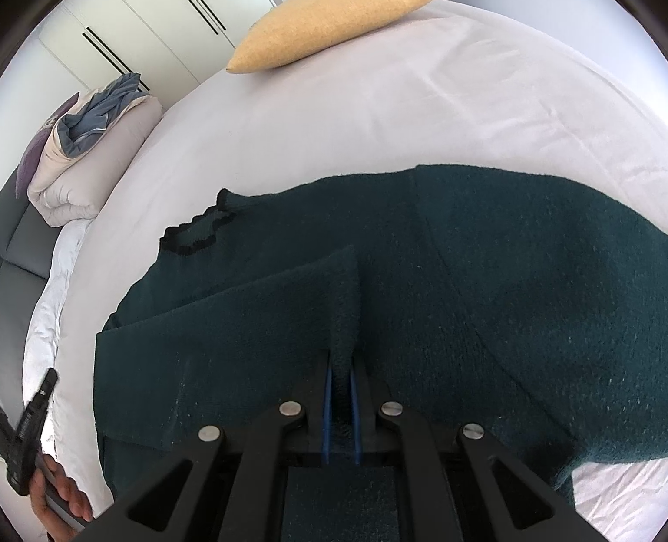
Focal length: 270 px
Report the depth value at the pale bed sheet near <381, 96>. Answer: approximately 23.4 centimetres
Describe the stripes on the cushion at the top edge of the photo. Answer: The cushion at the top edge has no stripes; it is a plain mustard yellow.
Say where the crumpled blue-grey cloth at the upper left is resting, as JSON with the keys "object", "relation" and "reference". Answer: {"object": "crumpled blue-grey cloth", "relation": "on", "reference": "folded pale bedding"}
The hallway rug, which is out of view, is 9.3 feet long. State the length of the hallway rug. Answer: 9.3 feet
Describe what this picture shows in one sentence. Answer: A black gripper reaches over a dark green garment with a folded sleeve on a pale bed, while a hand holds another black device at the lower left.
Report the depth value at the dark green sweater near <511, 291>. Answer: approximately 10.1 centimetres
